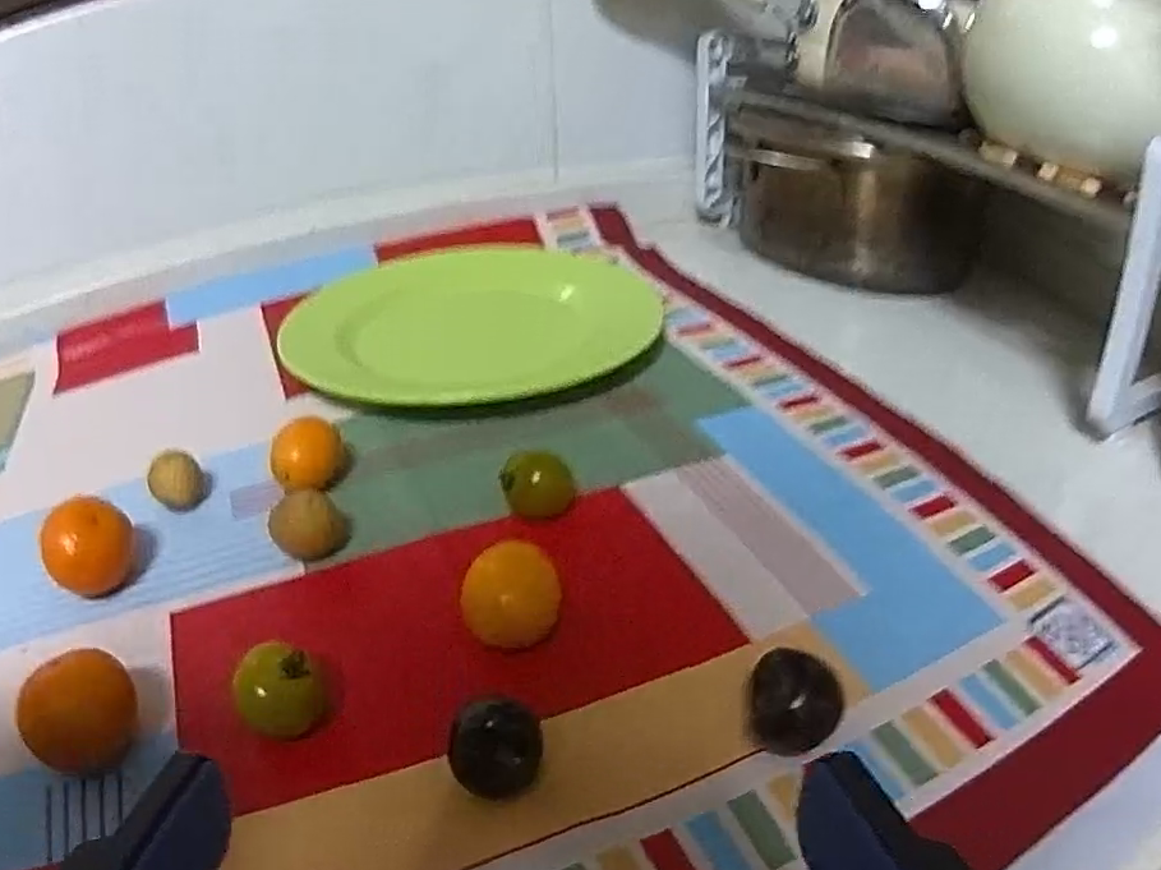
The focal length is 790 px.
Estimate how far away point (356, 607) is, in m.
0.28
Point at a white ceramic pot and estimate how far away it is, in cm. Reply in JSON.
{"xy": [1079, 67], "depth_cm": 26.4}
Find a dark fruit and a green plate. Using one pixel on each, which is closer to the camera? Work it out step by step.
Dark fruit: at (796, 695), depth ≈ 20.6 cm
Green plate: at (455, 326), depth ≈ 45.8 cm
Depths: 20.6 < 45.8
Answer: dark fruit
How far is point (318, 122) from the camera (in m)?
0.50
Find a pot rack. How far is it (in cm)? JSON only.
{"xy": [740, 84], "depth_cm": 51.7}
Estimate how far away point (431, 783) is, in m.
0.22
